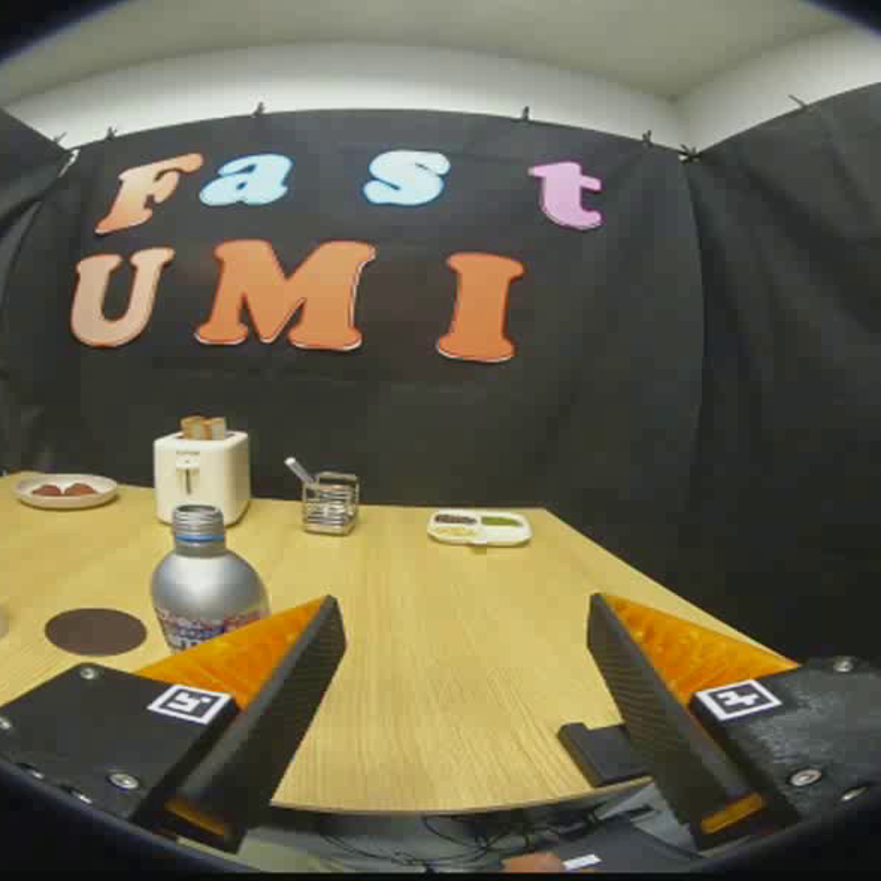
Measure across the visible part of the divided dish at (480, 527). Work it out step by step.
Physical span ~ 17.3 cm
Opposite edges: (427, 528), (530, 528)
Apparent span = 530 - 427 = 103 px
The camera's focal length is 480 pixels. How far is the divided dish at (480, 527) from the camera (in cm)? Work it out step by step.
Depth = focal length * physical span / apparent span = 480 * 17.3 / 103 = 80.6 cm
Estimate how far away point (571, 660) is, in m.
0.37
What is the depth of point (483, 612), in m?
0.49
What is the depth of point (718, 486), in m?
0.89
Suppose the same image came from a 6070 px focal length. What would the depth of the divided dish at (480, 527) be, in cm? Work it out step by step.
Depth = focal length * physical span / apparent span = 6070 * 17.3 / 103 = 1019.5 cm
